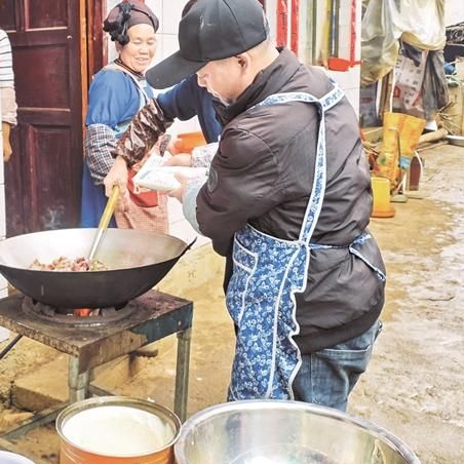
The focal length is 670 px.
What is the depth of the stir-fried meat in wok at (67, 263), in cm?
238.5
